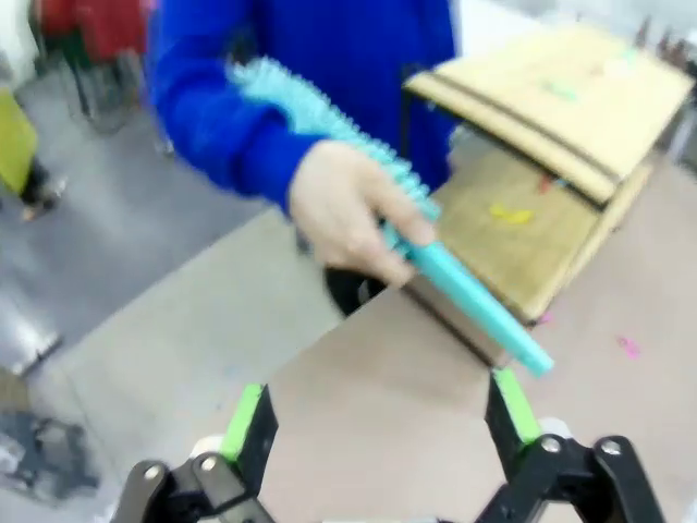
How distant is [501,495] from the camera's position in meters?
0.08

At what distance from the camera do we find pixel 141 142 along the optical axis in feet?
7.84

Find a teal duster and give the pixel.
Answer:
(469,300)

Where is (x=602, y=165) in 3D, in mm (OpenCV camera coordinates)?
(190, -78, 251)

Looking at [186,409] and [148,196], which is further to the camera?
[148,196]

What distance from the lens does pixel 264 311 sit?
1.66m

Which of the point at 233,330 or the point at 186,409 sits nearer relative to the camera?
the point at 186,409

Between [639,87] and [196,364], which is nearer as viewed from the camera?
[639,87]

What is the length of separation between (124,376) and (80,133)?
234.4cm

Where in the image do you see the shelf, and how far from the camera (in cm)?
(566,98), 30.6 cm

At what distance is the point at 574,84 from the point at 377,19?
0.29 meters

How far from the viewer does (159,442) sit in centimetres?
134.9

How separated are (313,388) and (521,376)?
289mm

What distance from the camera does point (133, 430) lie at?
1377 millimetres

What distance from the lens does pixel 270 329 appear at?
1.62 meters

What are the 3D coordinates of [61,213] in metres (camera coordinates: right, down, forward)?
(-1.912, -0.361, 2.094)

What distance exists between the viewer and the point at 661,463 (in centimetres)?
39.6

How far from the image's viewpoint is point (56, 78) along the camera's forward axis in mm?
3632

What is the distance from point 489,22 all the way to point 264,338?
1580mm
